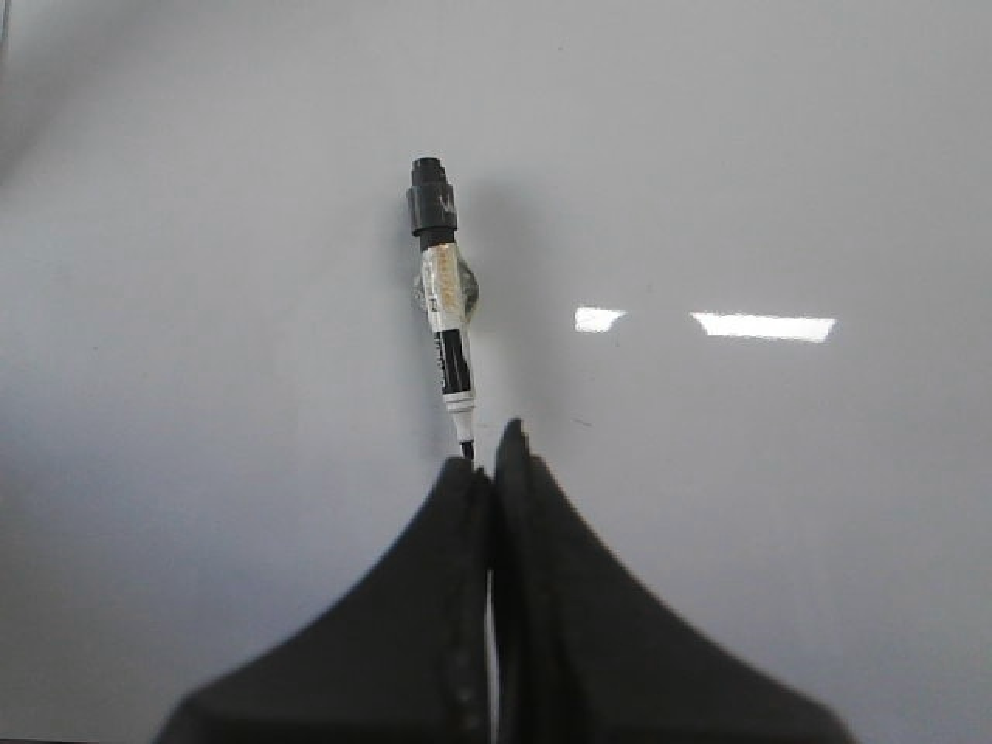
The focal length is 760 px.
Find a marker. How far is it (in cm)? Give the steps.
Location: (431, 194)
Opposite edges: (427, 310), (465, 305)
Span in pixels = sqrt((465 - 427)^2 + (310 - 305)^2) = 38 px
Actual span ≈ 1.7 cm
Depth = focal length * actual span / span in pixels = 760 * 1.7 / 38 = 34.0 cm
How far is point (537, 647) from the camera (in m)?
0.08
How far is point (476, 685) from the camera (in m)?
0.07
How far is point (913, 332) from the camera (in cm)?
35.6
